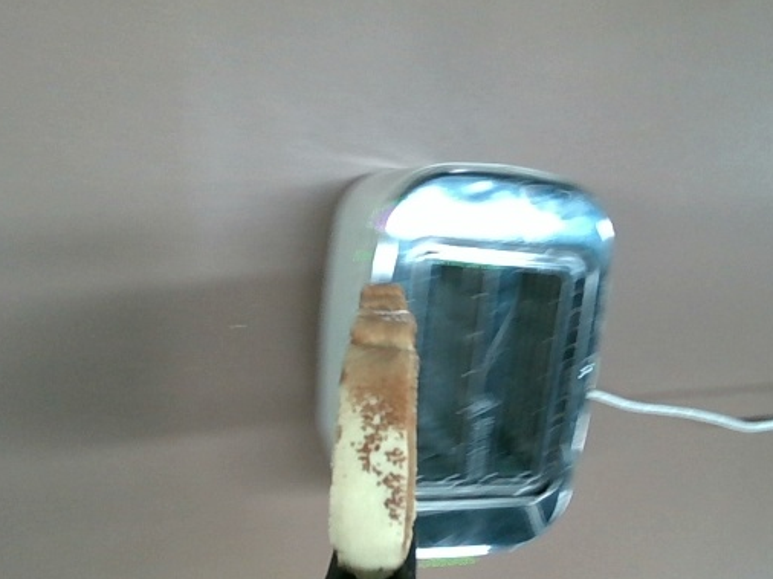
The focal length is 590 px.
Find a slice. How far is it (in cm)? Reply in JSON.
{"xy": [373, 462], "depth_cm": 12.1}
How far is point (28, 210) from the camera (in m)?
0.43
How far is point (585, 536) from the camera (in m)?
0.64
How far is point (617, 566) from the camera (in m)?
0.66
